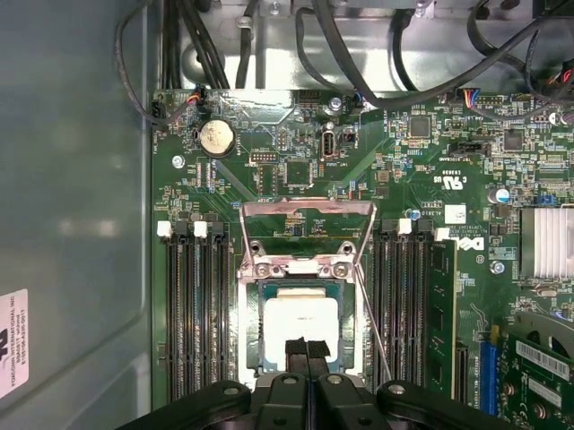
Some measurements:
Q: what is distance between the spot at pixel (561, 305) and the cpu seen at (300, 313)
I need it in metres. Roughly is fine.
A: 0.16
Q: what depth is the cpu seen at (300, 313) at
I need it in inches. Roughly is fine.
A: 8
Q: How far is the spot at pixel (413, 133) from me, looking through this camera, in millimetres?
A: 217
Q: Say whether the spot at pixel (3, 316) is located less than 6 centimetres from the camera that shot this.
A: No.
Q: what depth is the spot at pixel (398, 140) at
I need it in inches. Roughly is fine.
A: 9
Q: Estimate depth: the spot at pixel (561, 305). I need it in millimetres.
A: 219
